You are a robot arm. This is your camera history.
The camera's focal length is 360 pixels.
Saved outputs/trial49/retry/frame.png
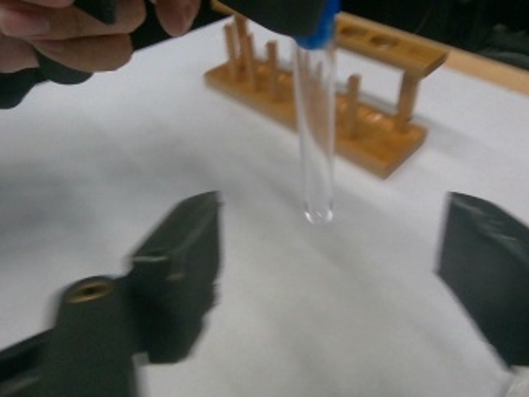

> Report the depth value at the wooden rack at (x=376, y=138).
304 mm
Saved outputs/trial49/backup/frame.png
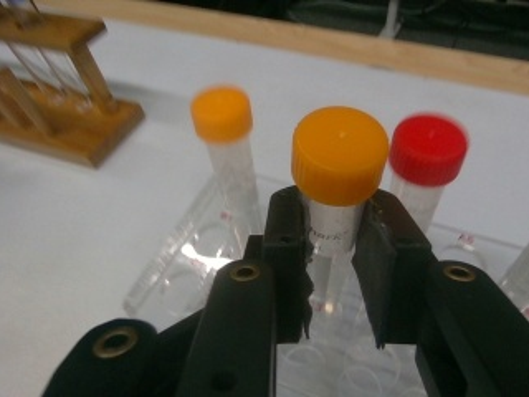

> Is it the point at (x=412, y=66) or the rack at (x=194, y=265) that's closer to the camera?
The rack at (x=194, y=265)
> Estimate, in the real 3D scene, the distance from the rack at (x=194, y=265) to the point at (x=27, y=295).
99 mm
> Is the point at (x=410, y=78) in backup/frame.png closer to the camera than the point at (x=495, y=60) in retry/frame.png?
Yes
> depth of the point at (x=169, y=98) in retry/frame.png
407 mm
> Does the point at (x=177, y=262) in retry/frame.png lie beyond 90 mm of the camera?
No
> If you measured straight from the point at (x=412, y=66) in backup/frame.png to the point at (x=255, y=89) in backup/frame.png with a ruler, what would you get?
176 mm
